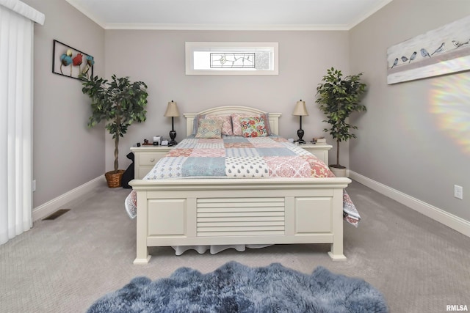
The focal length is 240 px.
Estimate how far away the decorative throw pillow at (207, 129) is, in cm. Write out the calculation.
Edges: (197, 128), (221, 128)
Real span ≈ 34.4 cm
Span in pixels = 221 - 197 = 24 px
Depth = focal length · real span / span in pixels = 240 · 34.4 / 24 = 344.0 cm
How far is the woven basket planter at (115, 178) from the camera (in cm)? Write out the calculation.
Edges: (104, 175), (122, 175)
Real span ≈ 26.9 cm
Span in pixels = 122 - 104 = 18 px
Depth = focal length · real span / span in pixels = 240 · 26.9 / 18 = 358.7 cm
